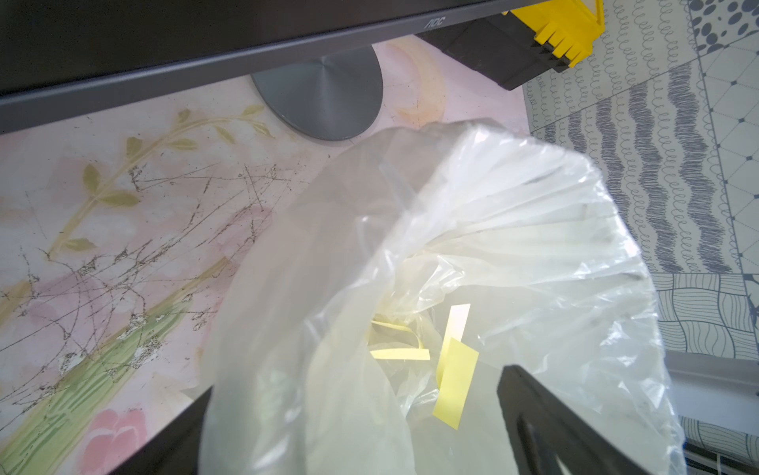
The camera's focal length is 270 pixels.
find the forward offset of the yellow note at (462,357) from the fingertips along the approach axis 8.7 cm.
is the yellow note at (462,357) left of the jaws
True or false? False.
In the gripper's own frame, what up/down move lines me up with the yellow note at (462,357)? Down: 9.3 cm.
